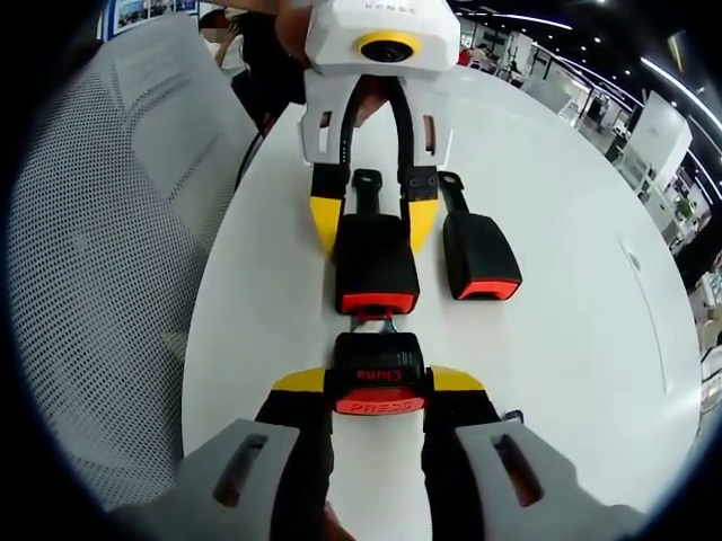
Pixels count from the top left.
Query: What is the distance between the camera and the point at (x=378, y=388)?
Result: Around 4.4in.
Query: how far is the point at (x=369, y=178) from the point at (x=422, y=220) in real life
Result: Estimated: 3.5in.
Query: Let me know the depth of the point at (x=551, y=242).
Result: Roughly 8.7in from the viewpoint.
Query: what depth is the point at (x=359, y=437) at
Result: 4.4in.
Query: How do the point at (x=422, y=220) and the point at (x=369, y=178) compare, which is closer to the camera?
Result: It looks like the point at (x=422, y=220) is nearer.
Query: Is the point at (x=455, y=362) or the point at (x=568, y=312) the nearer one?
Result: The point at (x=455, y=362) is nearer the lens.
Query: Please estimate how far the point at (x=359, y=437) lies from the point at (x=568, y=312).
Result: Roughly 8.6in in a straight line.
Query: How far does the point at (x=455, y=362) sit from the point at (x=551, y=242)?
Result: They're about 7.8in apart.
